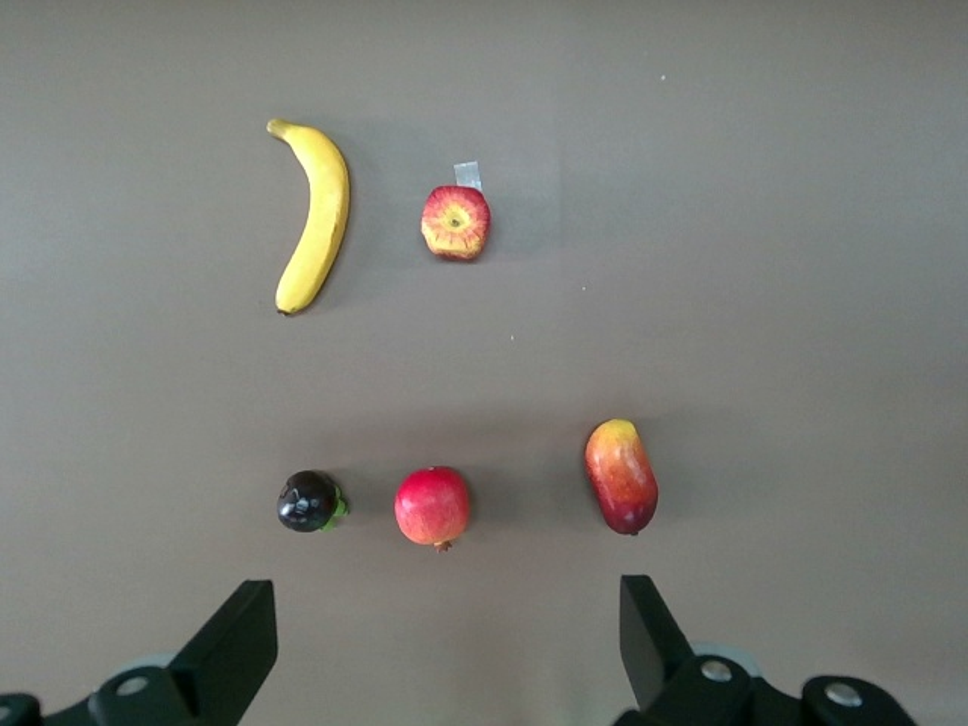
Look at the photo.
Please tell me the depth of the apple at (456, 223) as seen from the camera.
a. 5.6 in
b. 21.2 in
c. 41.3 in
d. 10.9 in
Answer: b
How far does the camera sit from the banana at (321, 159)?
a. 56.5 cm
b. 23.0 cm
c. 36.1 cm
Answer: a
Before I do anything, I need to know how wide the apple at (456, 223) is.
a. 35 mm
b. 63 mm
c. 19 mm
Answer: b
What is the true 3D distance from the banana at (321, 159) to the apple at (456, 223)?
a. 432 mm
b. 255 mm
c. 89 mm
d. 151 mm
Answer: d
